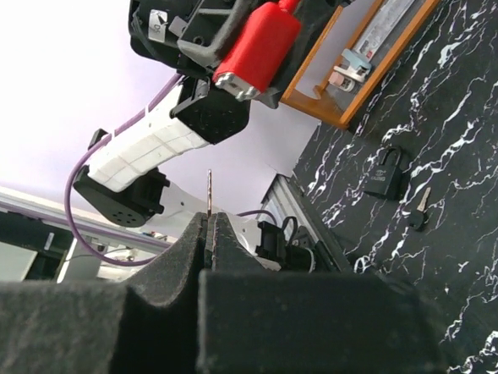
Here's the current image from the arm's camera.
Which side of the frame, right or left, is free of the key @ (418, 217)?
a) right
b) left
b
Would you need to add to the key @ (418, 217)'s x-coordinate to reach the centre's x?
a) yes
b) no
b
